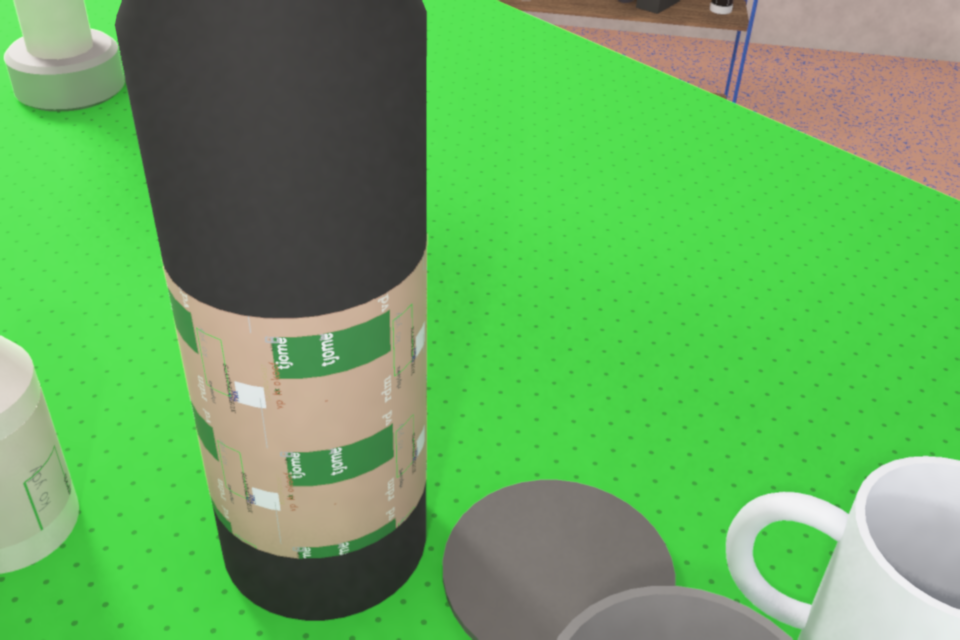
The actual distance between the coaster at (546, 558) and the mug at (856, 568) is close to 136 mm.
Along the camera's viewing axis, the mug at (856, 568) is 322 mm out.
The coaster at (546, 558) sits 417 mm from the camera.
